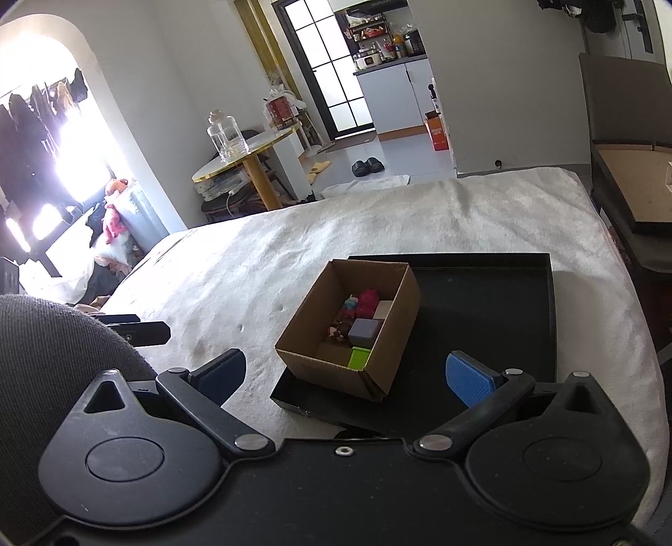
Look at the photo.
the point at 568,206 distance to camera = 568 millimeters
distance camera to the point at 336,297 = 571 millimeters
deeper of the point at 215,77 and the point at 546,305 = the point at 215,77
